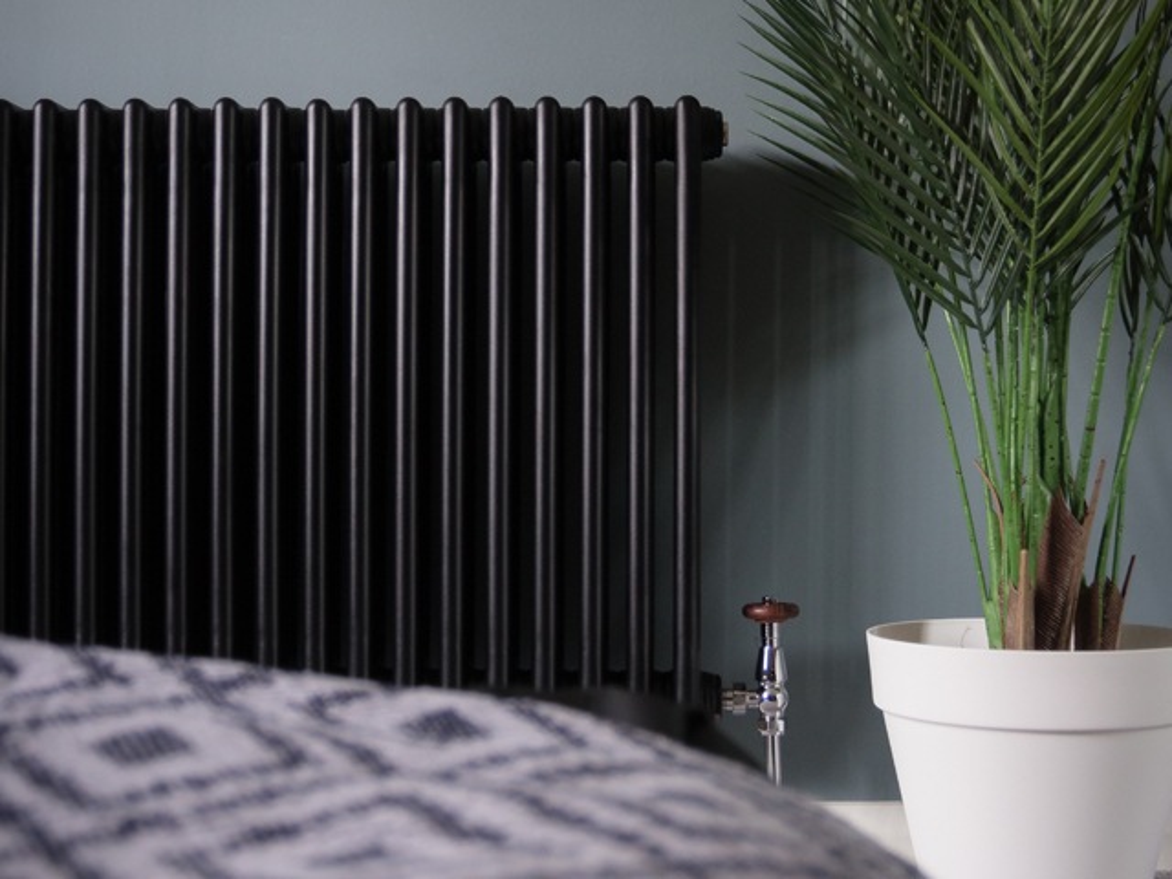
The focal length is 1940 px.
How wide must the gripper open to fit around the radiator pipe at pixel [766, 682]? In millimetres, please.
About 60 millimetres.
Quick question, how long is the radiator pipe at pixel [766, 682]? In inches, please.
About 7.1 inches.
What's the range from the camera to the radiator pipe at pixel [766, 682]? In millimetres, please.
About 1910 millimetres.
